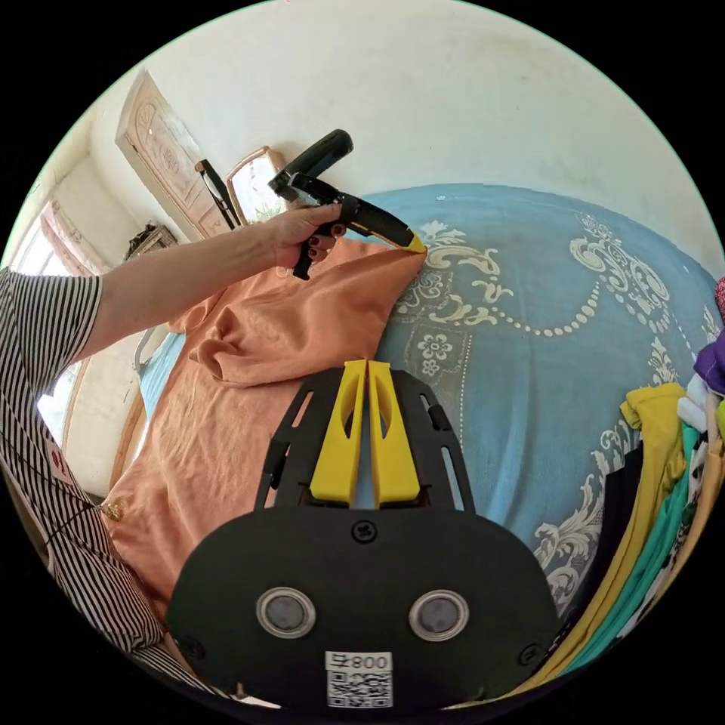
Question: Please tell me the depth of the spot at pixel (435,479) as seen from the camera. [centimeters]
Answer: Depth: 6.2cm.

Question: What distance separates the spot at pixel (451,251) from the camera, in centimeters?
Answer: It's about 30.4cm away.

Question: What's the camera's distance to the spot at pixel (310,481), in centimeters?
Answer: That's 6.2cm.

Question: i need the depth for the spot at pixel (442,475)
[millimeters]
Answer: I'd estimate 63mm.

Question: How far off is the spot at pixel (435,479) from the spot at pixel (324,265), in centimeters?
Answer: About 42.5cm apart.

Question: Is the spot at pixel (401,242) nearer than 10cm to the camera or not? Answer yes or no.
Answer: no

